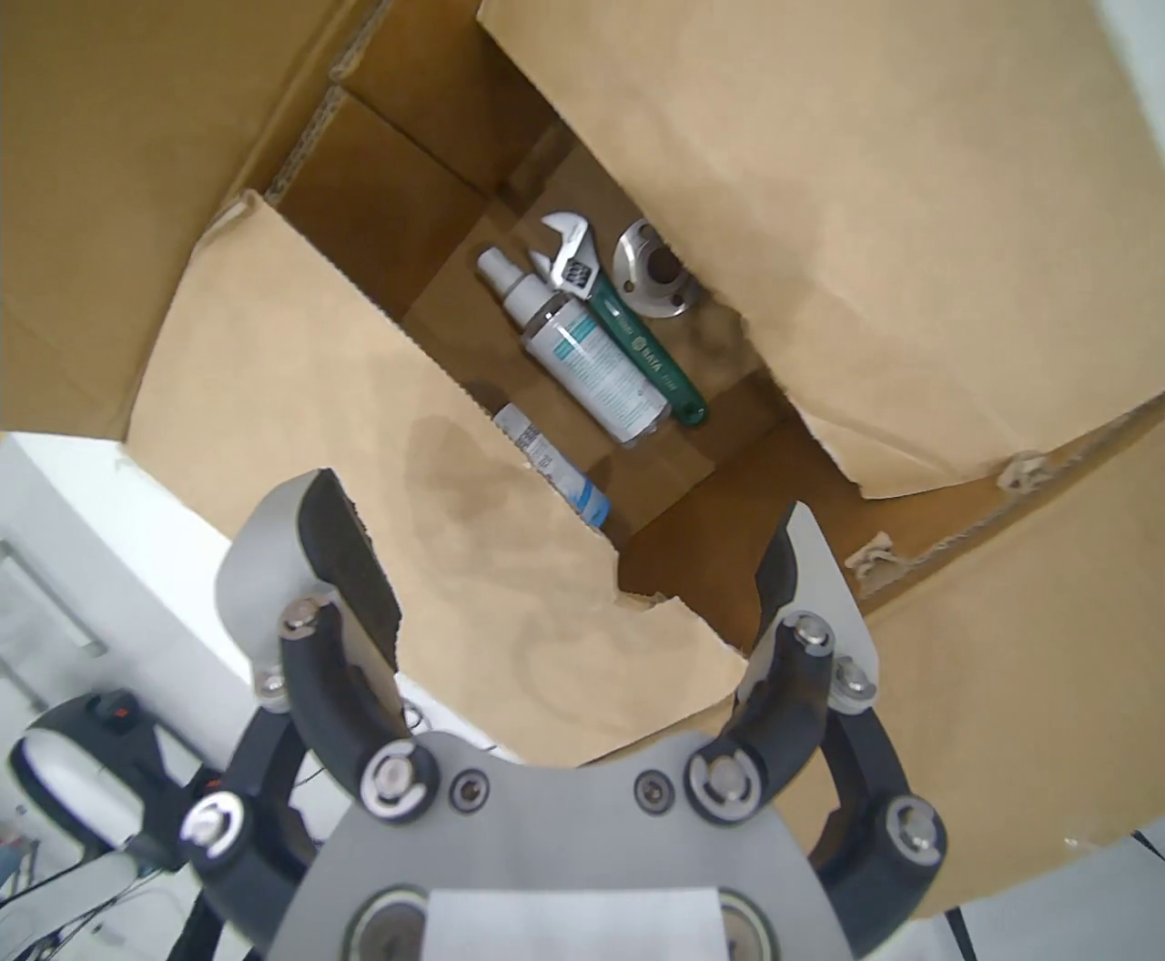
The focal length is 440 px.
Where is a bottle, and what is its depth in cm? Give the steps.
Position in the image: (564, 338)
Edge pixels: (481, 253), (655, 429)
Size in the image = √((655 − 481)² + (429 − 253)²) = 247 px
Physical size ≈ 14.6 cm
Distance from the camera = focal length × physical size ÷ size in the image = 440 × 14.6 ÷ 247 = 26.0 cm
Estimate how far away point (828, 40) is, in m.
0.095
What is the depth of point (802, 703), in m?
0.070
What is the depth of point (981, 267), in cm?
10.7
